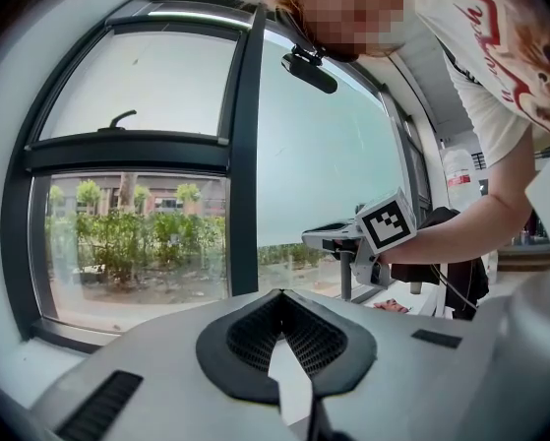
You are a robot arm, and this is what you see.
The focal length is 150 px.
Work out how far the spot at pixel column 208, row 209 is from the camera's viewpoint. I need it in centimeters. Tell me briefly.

Maybe 46.3 cm.

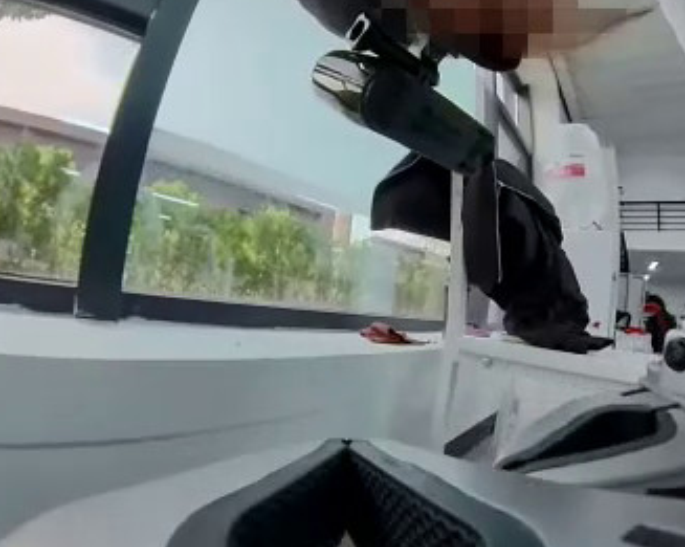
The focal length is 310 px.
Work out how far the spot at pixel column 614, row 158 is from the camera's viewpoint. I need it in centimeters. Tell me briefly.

Maybe 195.8 cm.

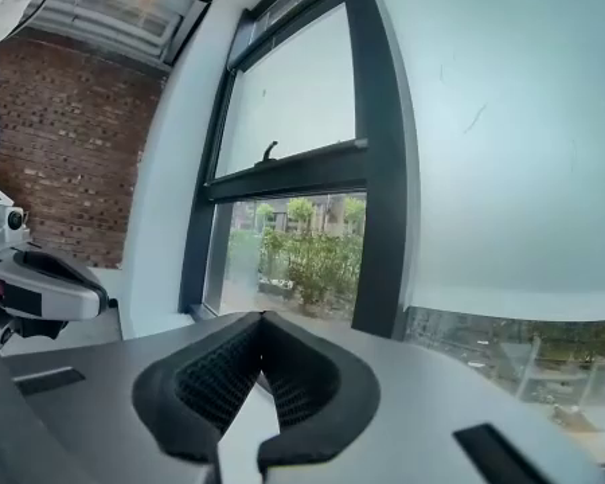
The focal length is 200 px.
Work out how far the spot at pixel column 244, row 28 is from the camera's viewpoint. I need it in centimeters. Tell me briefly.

Maybe 94.1 cm.

